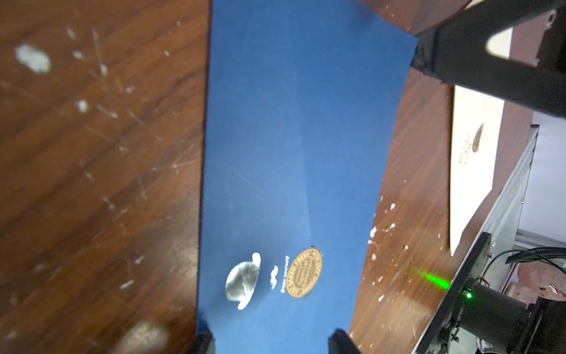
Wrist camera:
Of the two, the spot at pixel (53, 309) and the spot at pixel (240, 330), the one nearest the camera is the spot at pixel (53, 309).
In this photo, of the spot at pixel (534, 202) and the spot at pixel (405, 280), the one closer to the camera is the spot at pixel (405, 280).
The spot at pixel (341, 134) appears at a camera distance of 0.11 m.
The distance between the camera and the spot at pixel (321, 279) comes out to 0.13 m.
